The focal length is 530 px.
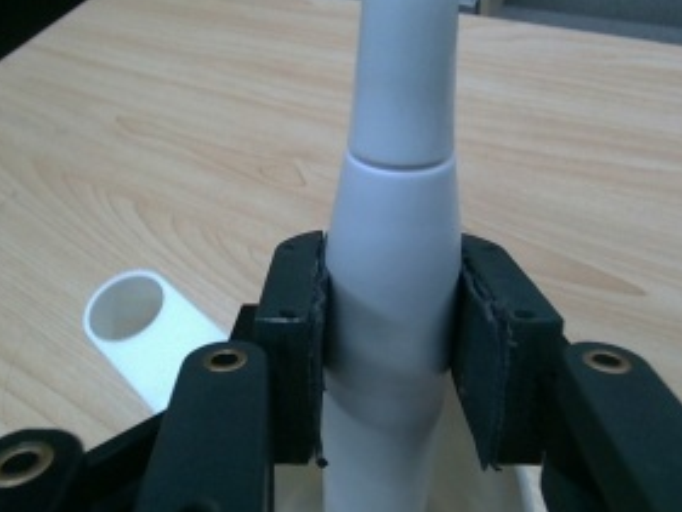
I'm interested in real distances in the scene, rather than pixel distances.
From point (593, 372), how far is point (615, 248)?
0.638 ft

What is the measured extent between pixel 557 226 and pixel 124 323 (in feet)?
0.685

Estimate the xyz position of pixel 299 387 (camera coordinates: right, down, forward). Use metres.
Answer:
(-0.006, 0.019, 0.076)

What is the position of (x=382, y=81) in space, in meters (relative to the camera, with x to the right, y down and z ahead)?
(0.006, -0.025, 0.074)

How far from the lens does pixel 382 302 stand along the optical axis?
0.086 meters

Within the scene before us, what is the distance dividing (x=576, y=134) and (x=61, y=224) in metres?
0.289

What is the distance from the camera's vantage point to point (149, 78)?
37.3cm

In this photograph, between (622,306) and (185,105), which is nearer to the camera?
(622,306)

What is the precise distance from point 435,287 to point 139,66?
1.217 feet

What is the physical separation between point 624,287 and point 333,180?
150mm

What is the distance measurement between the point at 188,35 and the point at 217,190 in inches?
7.08

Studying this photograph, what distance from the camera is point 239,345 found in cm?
7.3

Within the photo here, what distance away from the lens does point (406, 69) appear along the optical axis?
7.2 cm

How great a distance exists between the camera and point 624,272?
229mm

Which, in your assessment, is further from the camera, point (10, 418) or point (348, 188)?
point (10, 418)

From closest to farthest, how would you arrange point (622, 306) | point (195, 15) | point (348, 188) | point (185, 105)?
1. point (348, 188)
2. point (622, 306)
3. point (185, 105)
4. point (195, 15)

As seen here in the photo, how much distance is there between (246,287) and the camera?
252mm

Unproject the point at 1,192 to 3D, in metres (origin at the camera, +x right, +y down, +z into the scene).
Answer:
(-0.208, -0.039, 0.320)

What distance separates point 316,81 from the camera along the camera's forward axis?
0.344 m

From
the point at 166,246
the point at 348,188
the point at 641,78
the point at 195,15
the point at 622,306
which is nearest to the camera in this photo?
the point at 348,188

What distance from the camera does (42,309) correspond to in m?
0.261

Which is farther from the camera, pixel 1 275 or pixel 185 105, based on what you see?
pixel 185 105

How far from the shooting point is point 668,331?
0.211 m
